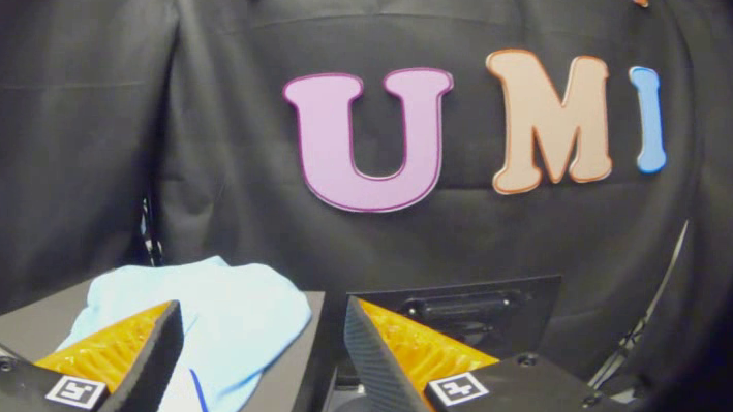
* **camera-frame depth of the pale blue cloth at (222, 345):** 0.273m.
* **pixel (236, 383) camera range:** 0.231m.
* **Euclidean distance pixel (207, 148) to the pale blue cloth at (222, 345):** 0.444m.
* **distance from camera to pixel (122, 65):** 0.421m.
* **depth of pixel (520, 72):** 0.521m.
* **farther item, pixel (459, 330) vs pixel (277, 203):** Pixel (277, 203).
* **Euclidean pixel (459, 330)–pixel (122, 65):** 0.737m.
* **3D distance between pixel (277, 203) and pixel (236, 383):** 0.423m.
